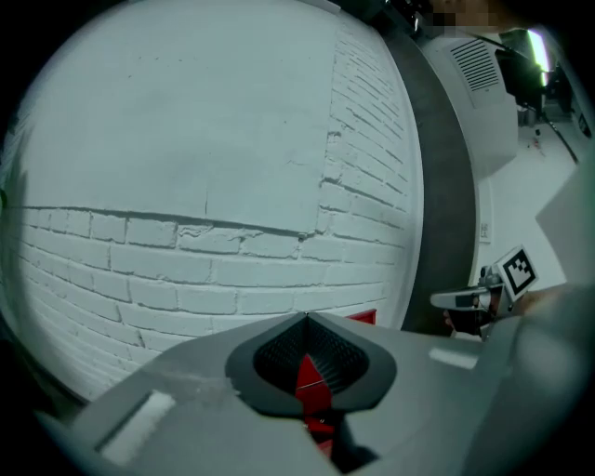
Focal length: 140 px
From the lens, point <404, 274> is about 451 mm away.
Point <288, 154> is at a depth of 265 mm.
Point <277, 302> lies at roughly 288 mm from the camera.
